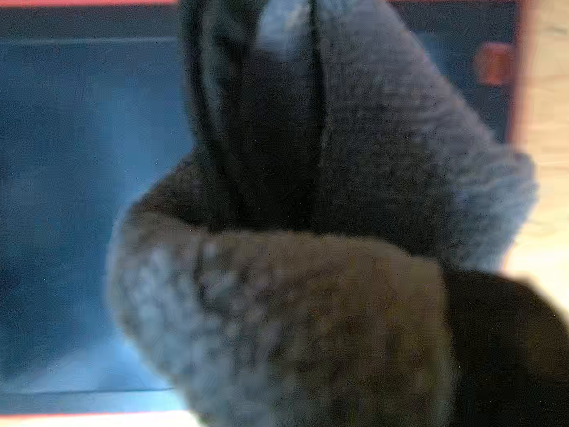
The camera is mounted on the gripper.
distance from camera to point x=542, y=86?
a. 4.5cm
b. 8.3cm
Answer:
b
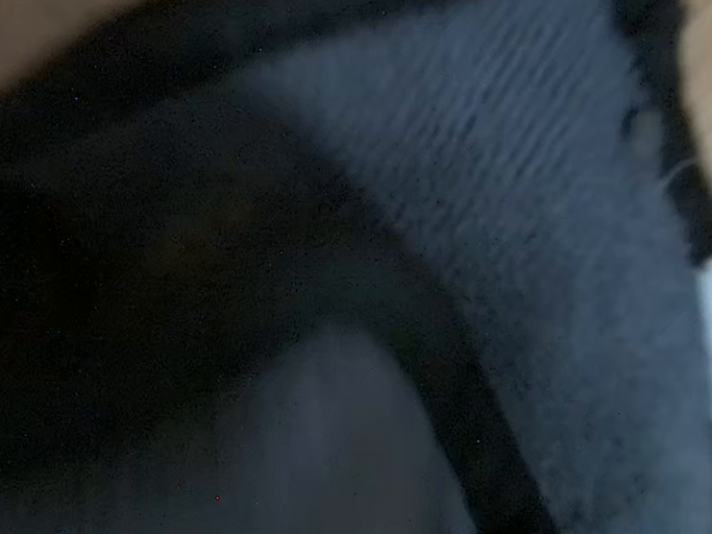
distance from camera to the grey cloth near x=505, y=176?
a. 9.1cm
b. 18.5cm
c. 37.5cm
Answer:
a
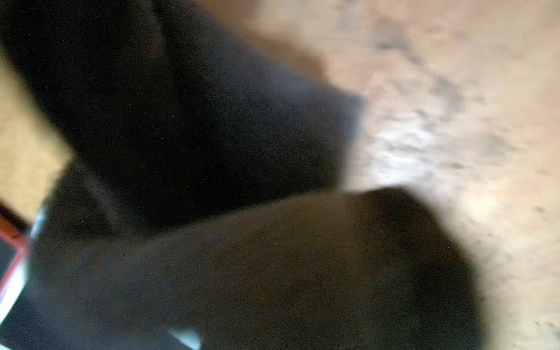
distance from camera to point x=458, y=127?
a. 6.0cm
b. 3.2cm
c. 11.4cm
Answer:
a
